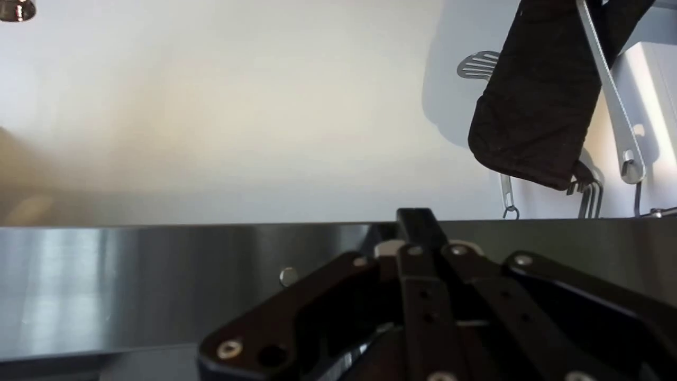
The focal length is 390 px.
Which sits closer to the camera, the point at <212, 140> or the stainless-steel range hood seen at <158, 296>, in this frame?
Options: the point at <212, 140> | the stainless-steel range hood seen at <158, 296>
Answer: the stainless-steel range hood seen at <158, 296>
Would you say the point at <259, 273> is behind the point at <233, 93>, depth-wise, from the camera's view?
Options: No | Yes
Answer: No
Using depth, how far is the point at <76, 317> from the stainless-steel range hood seen at <158, 296>?
Options: 1.9 inches | 1.2 inches | 0.5 inches | 0.7 inches
Answer: 1.2 inches
The point at <111, 244> is how far from the point at <335, 72>?
Options: 80.9 inches | 13.7 inches | 44.8 inches | 24.8 inches
Answer: 24.8 inches
